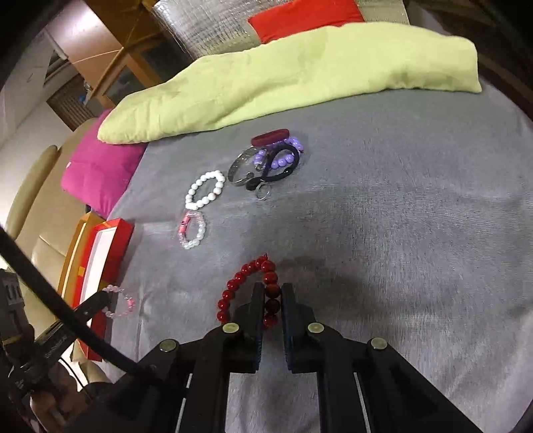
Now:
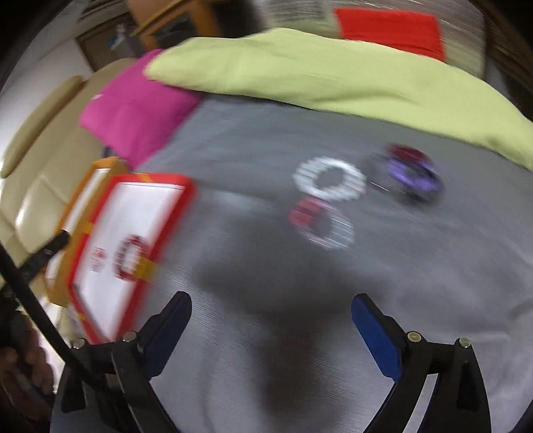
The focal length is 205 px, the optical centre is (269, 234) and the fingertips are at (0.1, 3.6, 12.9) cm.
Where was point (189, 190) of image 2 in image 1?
[122, 229]
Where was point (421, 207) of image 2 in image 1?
[272, 186]
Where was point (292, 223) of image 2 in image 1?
[178, 235]
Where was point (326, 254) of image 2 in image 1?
[186, 252]
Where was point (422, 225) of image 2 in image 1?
[266, 203]
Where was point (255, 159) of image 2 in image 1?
[166, 191]
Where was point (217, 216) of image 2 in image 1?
[141, 244]
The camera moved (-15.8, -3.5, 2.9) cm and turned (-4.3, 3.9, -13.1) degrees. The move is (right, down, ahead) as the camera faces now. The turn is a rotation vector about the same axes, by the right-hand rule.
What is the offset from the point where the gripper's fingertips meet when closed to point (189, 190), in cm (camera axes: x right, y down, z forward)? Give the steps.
Same point in image 1: (122, 229)
Lens distortion: too large to triangulate
Estimated depth ~ 24.3 cm
Right of the camera ~ -10.2 cm
Down from the camera ~ -5.6 cm
Offset = (right, down, depth) - fingertips = (-10.2, -5.6, 24.3) - (0.1, 3.6, 12.9) = (-10.3, -9.2, 11.4) cm
Is that point where the fingertips would close? no
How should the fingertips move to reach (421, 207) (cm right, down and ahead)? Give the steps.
Same point in image 1: (272, 186)
Lens distortion: too large to triangulate
Estimated depth ~ 17.4 cm
Right of the camera ~ 16.2 cm
Down from the camera ~ -2.8 cm
Offset = (right, down, depth) - fingertips = (16.2, -2.8, 17.4) - (0.1, 3.6, 12.9) = (16.1, -6.4, 4.5) cm
Is that point where the fingertips would close? no
